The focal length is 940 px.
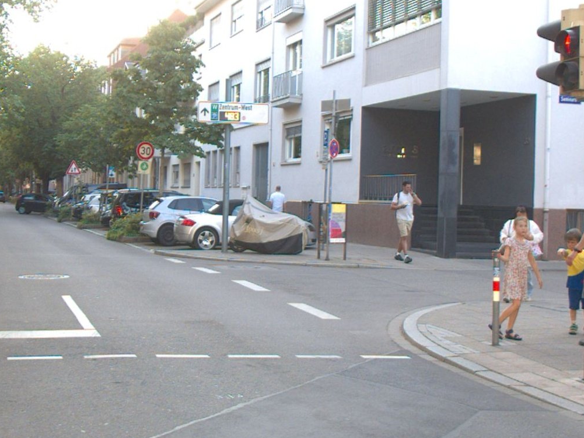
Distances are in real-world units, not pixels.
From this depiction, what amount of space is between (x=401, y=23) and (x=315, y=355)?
1936 centimetres

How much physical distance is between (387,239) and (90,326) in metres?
17.4

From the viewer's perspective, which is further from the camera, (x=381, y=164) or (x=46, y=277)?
(x=381, y=164)

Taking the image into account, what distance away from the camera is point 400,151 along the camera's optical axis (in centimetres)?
2923

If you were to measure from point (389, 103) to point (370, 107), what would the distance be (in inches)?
42.7

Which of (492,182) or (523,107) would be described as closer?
(523,107)

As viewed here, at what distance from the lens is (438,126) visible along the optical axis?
29580 mm

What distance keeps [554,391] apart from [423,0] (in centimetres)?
1903

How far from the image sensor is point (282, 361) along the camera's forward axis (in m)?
8.73

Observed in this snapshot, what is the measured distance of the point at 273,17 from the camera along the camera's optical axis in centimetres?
3756

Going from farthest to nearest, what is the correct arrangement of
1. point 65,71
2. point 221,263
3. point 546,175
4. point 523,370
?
point 65,71
point 546,175
point 221,263
point 523,370

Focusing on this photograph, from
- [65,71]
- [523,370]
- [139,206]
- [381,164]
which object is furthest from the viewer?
[65,71]

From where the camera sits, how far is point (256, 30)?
40083 mm

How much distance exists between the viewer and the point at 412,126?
2941 centimetres

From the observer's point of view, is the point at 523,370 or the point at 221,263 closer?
the point at 523,370

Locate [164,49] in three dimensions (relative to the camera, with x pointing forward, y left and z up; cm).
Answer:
(3044, 417, 530)

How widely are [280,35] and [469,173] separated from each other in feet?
38.8

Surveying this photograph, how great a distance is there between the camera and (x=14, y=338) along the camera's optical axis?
9.35 meters

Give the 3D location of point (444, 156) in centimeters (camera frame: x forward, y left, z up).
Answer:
(2402, -380, 151)

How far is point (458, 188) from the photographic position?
23.8 meters

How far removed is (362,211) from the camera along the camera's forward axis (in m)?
28.6

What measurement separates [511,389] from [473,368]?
3.12 ft

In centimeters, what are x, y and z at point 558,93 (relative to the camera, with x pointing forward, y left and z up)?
(861, -237, 108)
